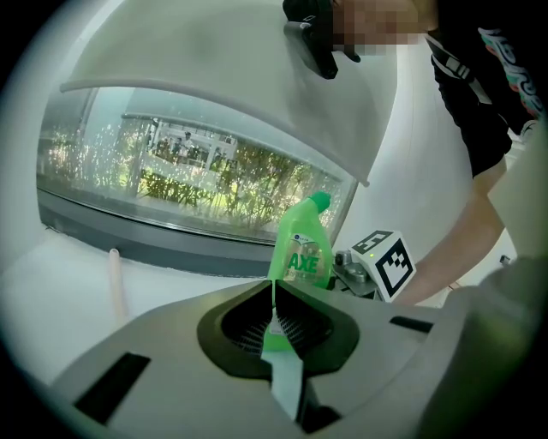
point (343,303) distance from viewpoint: 0.060 m
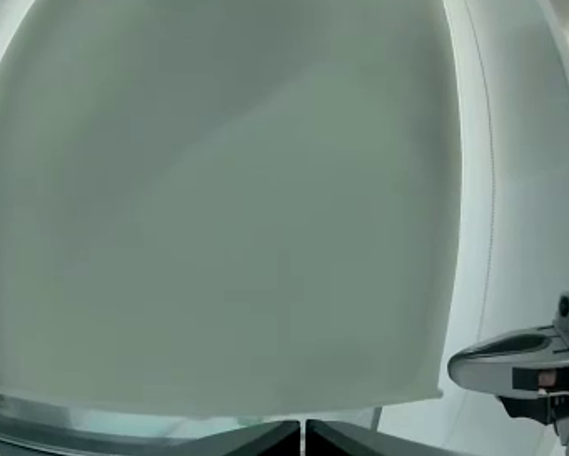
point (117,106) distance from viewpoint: 0.293 m
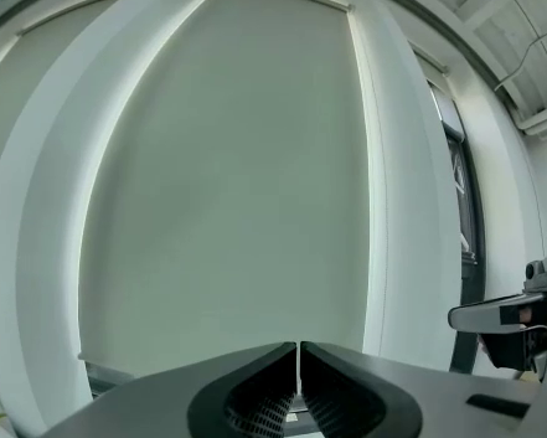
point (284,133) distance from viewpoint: 0.538 m
